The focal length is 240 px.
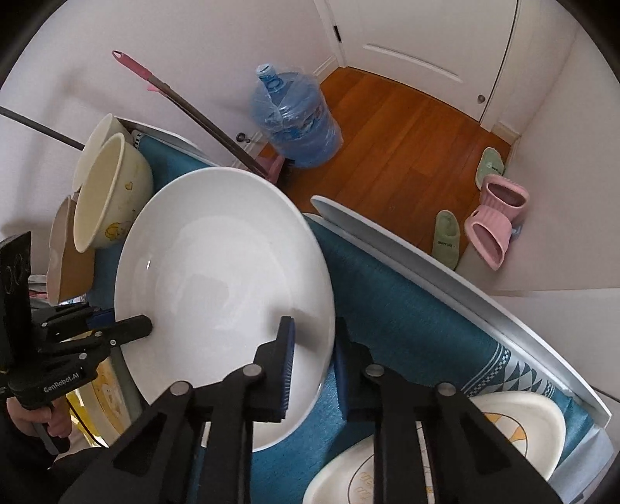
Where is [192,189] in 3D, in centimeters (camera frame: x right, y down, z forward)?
(-7.2, -4.4, 13.0)

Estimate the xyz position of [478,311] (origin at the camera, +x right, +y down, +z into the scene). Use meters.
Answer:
(0.081, 0.024, 0.091)

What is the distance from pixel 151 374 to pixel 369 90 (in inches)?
48.71

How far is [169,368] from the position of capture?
0.140 metres

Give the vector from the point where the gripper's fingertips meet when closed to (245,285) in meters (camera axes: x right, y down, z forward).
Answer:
(-0.039, -0.021, 0.013)

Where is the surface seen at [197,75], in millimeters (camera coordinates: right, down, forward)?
(-360, -596, 531)

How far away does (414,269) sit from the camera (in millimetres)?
107

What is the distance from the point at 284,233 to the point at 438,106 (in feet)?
3.687

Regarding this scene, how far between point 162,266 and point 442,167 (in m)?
0.941

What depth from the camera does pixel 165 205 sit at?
0.137m

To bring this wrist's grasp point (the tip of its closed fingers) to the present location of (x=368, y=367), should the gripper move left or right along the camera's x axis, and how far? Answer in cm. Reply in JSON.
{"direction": "right", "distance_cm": 1.9}

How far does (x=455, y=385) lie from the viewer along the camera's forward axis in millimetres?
101

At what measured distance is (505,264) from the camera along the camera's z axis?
1.087 ft

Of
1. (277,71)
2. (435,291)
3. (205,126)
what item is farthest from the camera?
(277,71)

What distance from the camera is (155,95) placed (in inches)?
18.62

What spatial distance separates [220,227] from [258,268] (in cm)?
3.7

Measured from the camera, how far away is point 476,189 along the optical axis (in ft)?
2.340

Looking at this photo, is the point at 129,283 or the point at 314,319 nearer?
the point at 314,319

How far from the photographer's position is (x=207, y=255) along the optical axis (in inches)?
5.90

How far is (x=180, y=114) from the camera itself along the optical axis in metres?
0.593

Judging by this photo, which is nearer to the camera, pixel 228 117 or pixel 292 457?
pixel 292 457

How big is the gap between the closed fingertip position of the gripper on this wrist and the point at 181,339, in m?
0.098

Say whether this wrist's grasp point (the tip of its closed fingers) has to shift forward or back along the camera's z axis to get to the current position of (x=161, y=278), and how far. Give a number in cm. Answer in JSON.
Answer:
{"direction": "forward", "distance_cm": 2.8}

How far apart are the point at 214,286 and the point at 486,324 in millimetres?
163

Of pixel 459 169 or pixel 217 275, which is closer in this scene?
pixel 217 275

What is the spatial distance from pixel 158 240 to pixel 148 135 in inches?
5.85

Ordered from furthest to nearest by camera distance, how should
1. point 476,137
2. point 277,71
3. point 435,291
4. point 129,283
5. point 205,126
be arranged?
point 476,137 → point 277,71 → point 205,126 → point 129,283 → point 435,291
